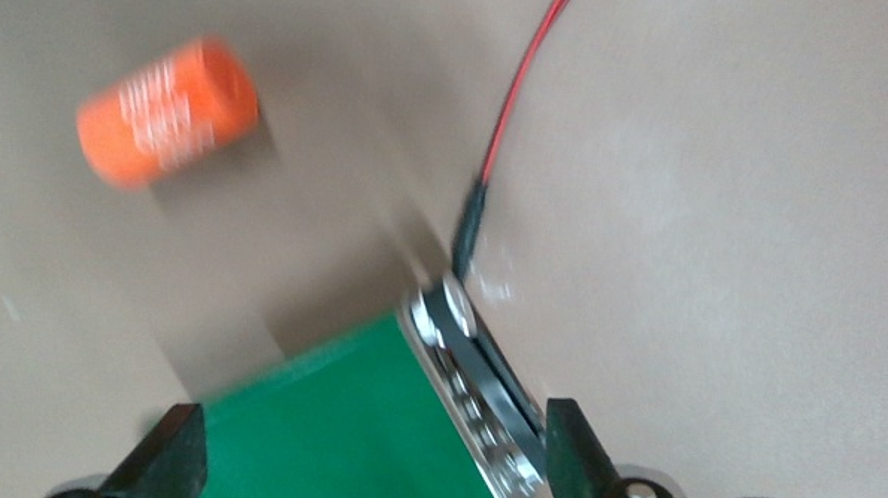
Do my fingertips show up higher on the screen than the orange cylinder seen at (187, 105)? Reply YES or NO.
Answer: NO.
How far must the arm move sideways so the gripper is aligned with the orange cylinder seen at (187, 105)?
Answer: Left: 10.2 centimeters.
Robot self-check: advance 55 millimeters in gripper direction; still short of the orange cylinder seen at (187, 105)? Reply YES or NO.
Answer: YES.
